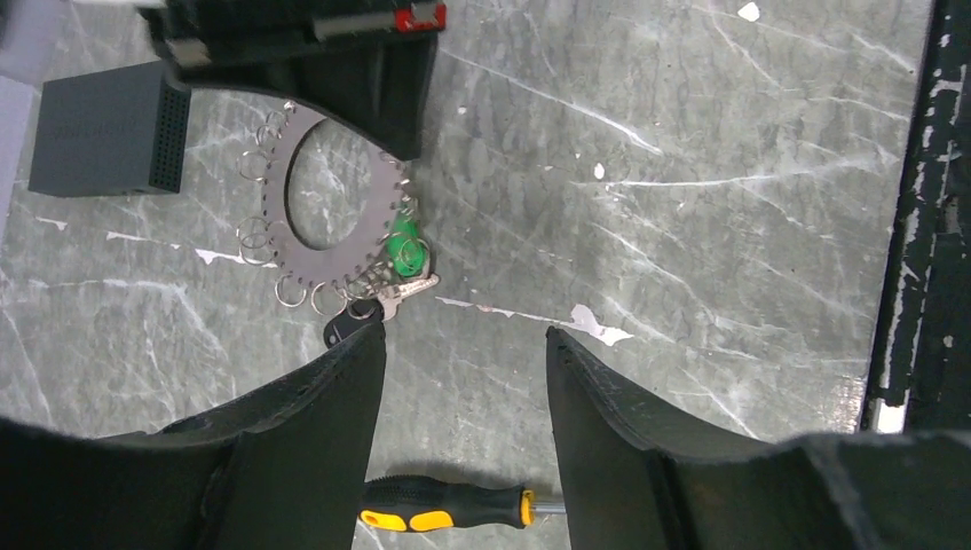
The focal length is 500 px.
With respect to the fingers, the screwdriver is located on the left.
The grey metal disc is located 215 mm from the end effector's fingertips.
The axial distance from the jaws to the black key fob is 100 mm.
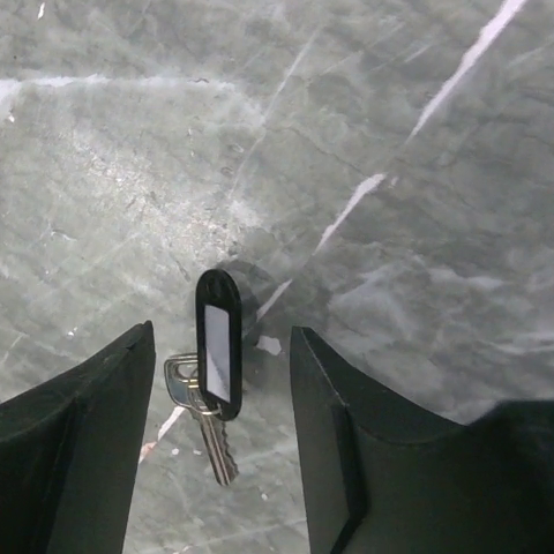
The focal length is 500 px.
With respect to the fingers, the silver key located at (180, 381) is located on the left.
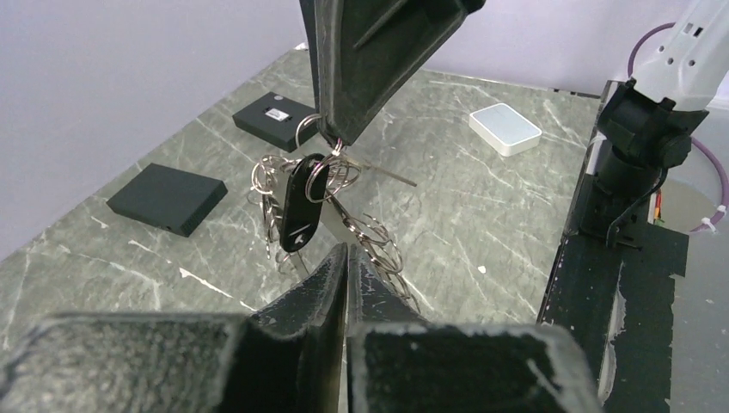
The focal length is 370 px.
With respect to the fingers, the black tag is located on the left.
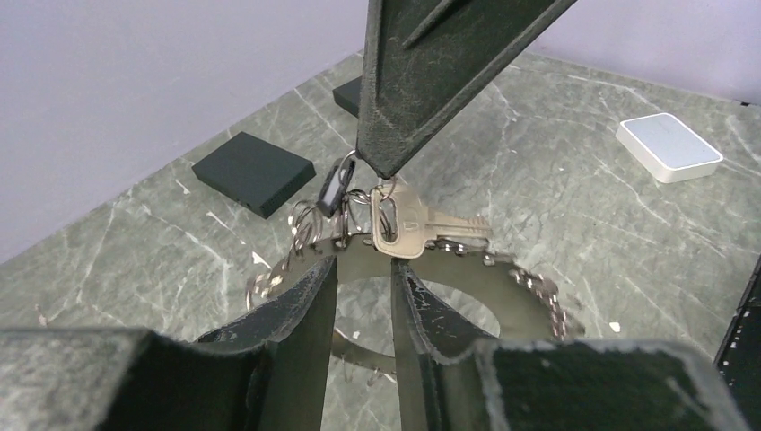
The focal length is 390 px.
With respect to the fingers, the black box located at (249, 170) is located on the left.
